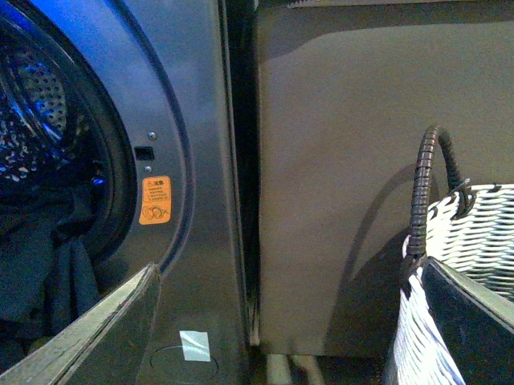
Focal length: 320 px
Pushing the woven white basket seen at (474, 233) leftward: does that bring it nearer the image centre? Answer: Yes
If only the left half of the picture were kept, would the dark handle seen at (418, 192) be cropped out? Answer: Yes
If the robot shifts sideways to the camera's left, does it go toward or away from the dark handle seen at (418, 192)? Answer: Away from
